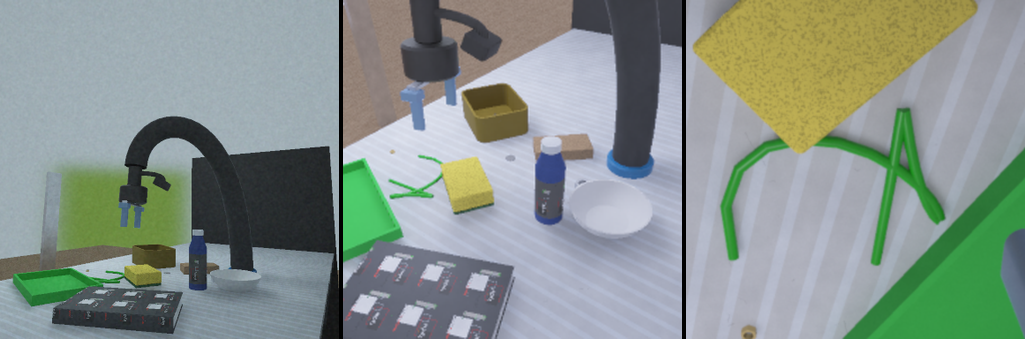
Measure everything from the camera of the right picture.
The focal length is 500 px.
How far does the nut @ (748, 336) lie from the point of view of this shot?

Roughly 349 mm

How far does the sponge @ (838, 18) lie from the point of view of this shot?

Roughly 223 mm

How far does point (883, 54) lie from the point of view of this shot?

Roughly 231 mm

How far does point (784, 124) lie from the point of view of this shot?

Roughly 244 mm

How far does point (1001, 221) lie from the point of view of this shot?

Roughly 319 mm

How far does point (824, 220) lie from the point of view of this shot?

Roughly 313 mm

